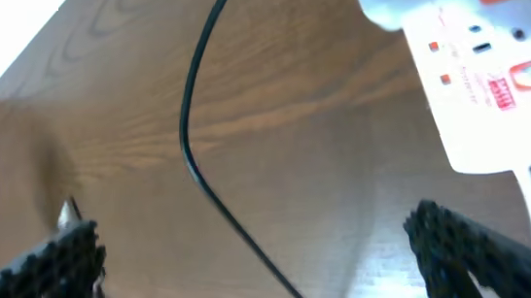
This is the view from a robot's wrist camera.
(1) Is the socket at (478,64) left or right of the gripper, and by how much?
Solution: 5.5 inches right, roughly.
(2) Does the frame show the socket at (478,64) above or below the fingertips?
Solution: The socket at (478,64) appears above the fingertips in the frame.
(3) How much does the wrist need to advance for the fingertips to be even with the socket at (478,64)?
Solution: 4.4 inches or so.
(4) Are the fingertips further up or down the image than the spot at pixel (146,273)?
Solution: In the image, the fingertips appear further up.
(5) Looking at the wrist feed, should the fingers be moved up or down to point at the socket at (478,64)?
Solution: In the picture, up.
